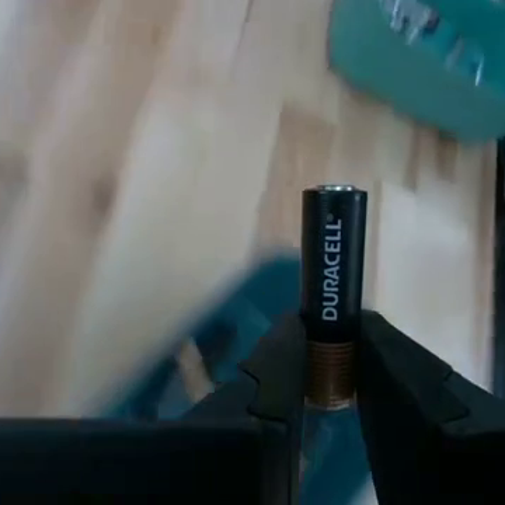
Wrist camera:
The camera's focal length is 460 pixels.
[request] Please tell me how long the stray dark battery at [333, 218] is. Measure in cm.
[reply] Roughly 4.4 cm.
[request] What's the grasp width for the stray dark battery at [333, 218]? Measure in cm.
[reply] Roughly 1.1 cm.
